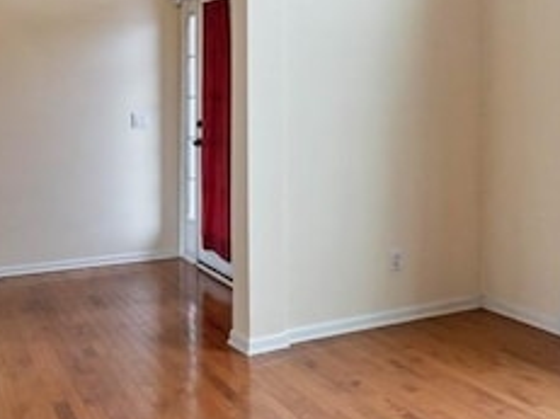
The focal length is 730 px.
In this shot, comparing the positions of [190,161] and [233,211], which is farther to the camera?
[190,161]

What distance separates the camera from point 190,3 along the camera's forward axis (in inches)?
235

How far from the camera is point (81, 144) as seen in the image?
19.7 feet

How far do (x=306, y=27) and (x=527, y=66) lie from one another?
4.39ft

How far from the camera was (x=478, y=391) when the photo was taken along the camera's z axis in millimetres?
3420

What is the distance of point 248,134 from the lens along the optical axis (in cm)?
390

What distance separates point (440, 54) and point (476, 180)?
85 centimetres

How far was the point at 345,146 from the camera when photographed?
420 centimetres

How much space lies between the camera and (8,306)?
507cm

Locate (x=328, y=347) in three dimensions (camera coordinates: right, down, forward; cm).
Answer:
(28, 73, 408)

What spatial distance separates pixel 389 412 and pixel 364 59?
1.97 m

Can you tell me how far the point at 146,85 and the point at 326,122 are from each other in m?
2.51

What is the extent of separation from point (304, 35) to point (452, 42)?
1021mm

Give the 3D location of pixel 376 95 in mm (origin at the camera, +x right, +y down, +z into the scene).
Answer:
(580, -679, 4220)

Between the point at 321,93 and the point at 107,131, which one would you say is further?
the point at 107,131

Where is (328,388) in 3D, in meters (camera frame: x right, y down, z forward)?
(0.24, 0.81, 3.52)

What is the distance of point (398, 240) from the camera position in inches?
174

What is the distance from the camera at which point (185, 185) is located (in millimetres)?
6297

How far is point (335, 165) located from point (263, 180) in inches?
18.9

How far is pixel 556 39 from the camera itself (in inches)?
153

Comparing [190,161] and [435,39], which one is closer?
[435,39]
